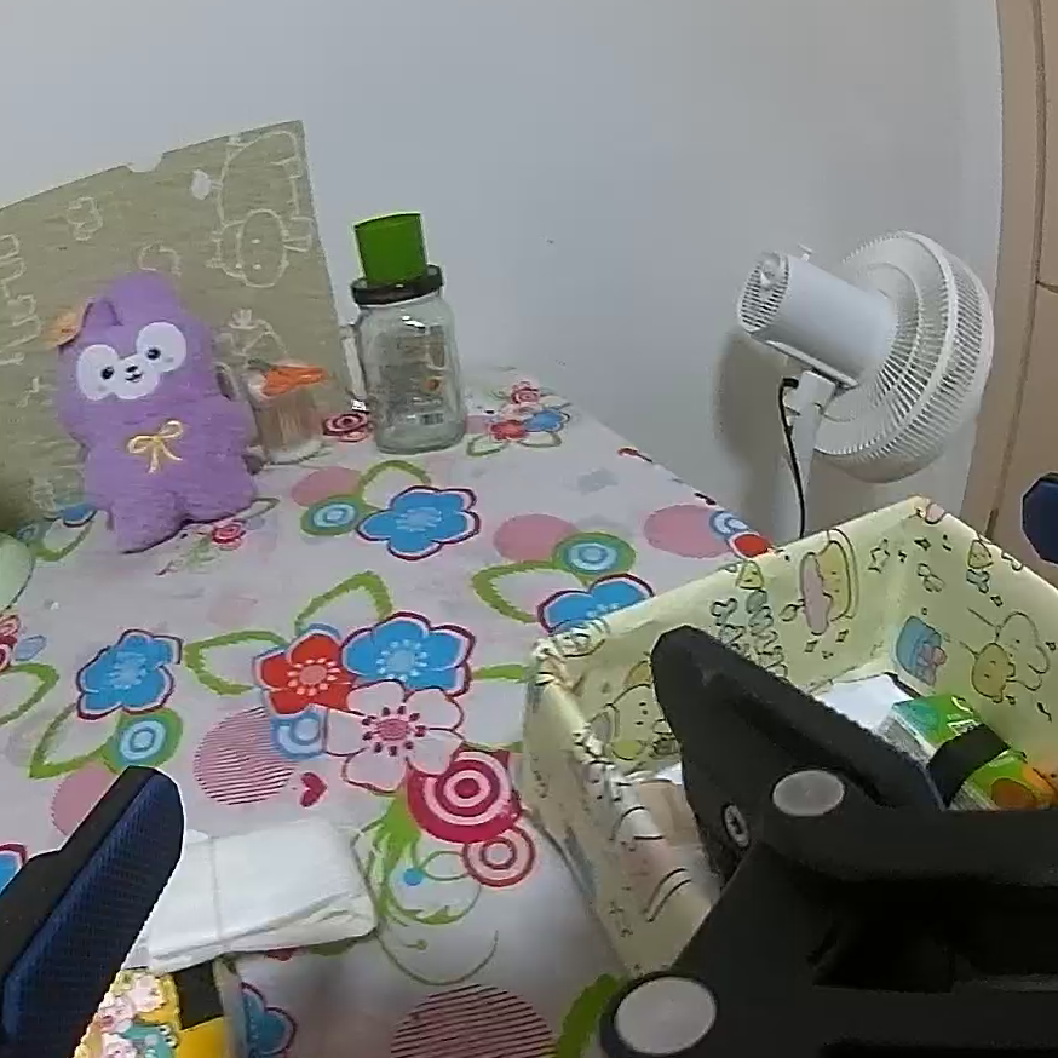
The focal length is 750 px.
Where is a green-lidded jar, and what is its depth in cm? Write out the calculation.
Pixel: (406, 356)
Edges: (352, 341), (454, 326)
Span in the image = √((454 - 352)² + (341 - 326)²) = 103 px
True span ≈ 8.0 cm
Depth = focal length · true span / span in the image = 750 · 8.0 / 103 = 58.3 cm
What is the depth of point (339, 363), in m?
0.679
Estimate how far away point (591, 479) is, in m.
0.528
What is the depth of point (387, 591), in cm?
44.7
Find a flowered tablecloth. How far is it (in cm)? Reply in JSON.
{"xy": [356, 588], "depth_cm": 45.4}
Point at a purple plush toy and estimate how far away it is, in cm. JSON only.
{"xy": [150, 406], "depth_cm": 51.0}
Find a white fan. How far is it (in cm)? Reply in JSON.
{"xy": [864, 356], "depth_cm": 68.8}
